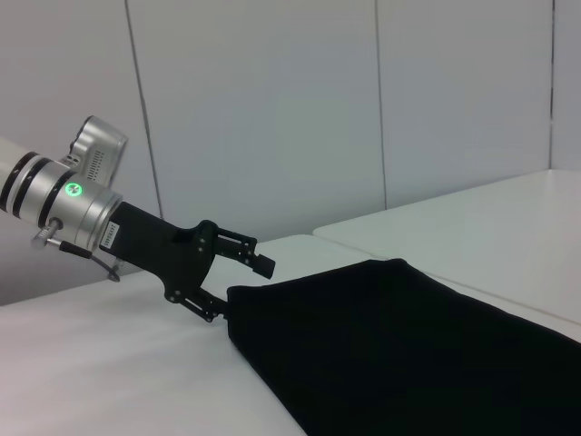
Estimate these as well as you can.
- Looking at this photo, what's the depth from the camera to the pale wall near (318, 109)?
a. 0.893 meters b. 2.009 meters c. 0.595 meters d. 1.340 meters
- a
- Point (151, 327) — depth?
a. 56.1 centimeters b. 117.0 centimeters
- a
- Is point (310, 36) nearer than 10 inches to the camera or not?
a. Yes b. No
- b
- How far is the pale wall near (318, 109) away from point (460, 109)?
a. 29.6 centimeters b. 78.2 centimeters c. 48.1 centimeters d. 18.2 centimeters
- a
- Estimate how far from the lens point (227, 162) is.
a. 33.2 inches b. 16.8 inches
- a
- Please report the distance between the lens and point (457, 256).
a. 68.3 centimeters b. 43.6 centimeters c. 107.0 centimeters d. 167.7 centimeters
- a
